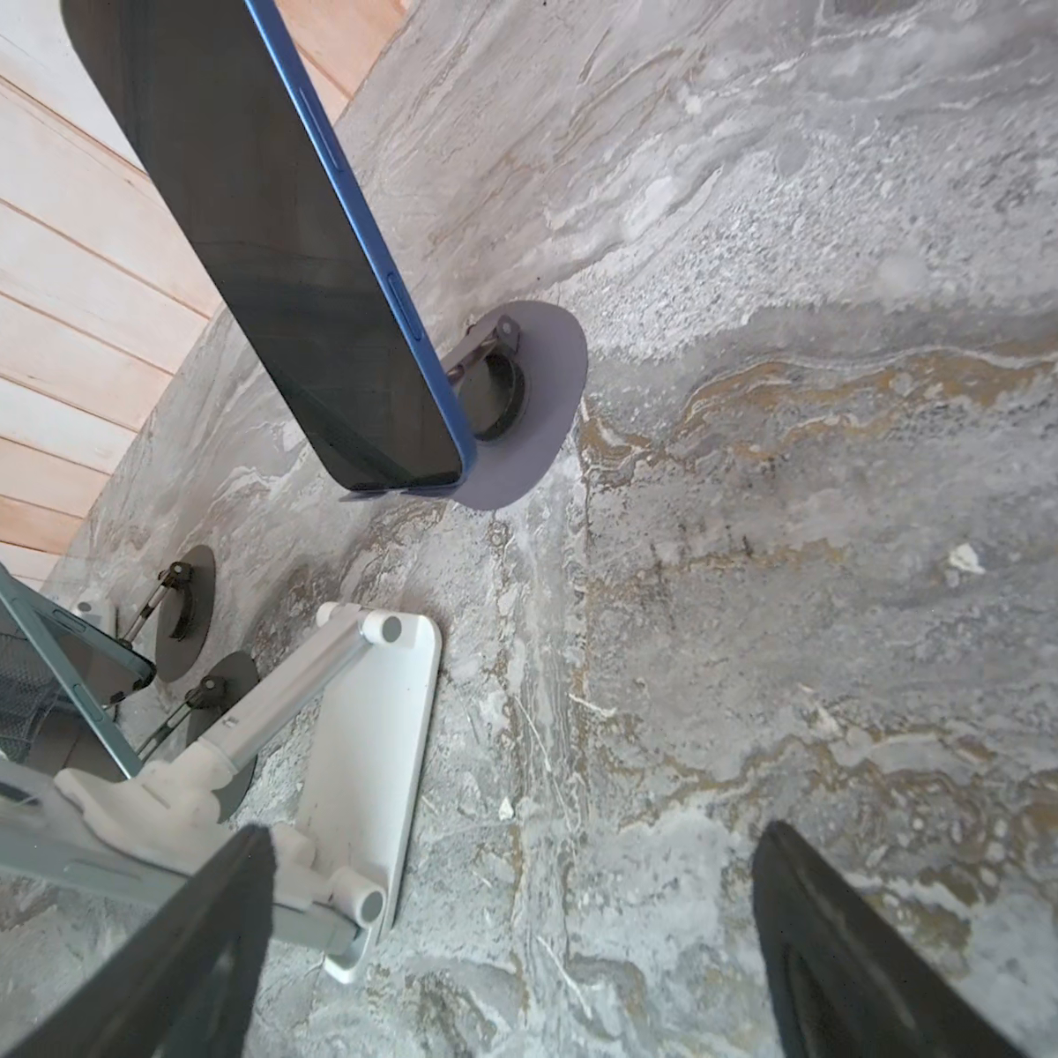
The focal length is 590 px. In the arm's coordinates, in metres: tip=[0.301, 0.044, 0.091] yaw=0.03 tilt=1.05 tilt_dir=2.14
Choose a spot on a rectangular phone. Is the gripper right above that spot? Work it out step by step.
Rectangular phone: pixel (196, 68)
Where the gripper would land: (714, 820)
Gap right in the image: about -0.046 m
Gap up in the image: about 0.157 m
Image right, in the arm's axes = (cos(yaw), sin(yaw)) = (cos(0.03), sin(0.03)) = (1.000, 0.030)
Image up, in the arm's axes = (-sin(yaw), cos(yaw)) = (-0.030, 1.000)
Move = gap right * image right + gap up * image up = -0.046 * (1.000, 0.030) + 0.157 * (-0.030, 1.000) = (-0.051, 0.156) m
Target = tip + move = (0.301, 0.044) + (-0.051, 0.156) = (0.250, 0.200) m
Distance to move = sqrt((-0.051)^2 + 0.156^2) = 0.164 m
Lined up (within 0.02 m)? 0.164 >= 0.02, so no
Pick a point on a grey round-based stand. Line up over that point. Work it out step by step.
Grey round-based stand: pixel (513, 460)
Where the gripper would land: (714, 820)
Gap right in the image: about -0.065 m
Gap up in the image: about 0.116 m
Image right, in the arm's axes = (cos(yaw), sin(yaw)) = (cos(0.03), sin(0.03)) = (1.000, 0.030)
Image up, in the arm's axes = (-sin(yaw), cos(yaw)) = (-0.030, 1.000)
Move = gap right * image right + gap up * image up = -0.065 * (1.000, 0.030) + 0.116 * (-0.030, 1.000) = (-0.068, 0.114) m
Target = tip + move = (0.301, 0.044) + (-0.068, 0.114) = (0.233, 0.158) m
Distance to move = sqrt((-0.068)^2 + 0.114^2) = 0.133 m
Lined up already (within 0.02 m)? 0.133 >= 0.02, so no
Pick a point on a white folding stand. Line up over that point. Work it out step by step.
White folding stand: pixel (367, 663)
Where the gripper would land: (714, 820)
Gap right in the image: about -0.137 m
Gap up in the image: about 0.050 m
Image right, in the arm's axes = (cos(yaw), sin(yaw)) = (cos(0.03), sin(0.03)) = (1.000, 0.030)
Image up, in the arm's axes = (-sin(yaw), cos(yaw)) = (-0.030, 1.000)
Move = gap right * image right + gap up * image up = -0.137 * (1.000, 0.030) + 0.050 * (-0.030, 1.000) = (-0.139, 0.046) m
Target = tip + move = (0.301, 0.044) + (-0.139, 0.046) = (0.162, 0.090) m
Distance to move = sqrt((-0.139)^2 + 0.046^2) = 0.146 m
Lined up already (within 0.02 m)? 0.146 >= 0.02, so no
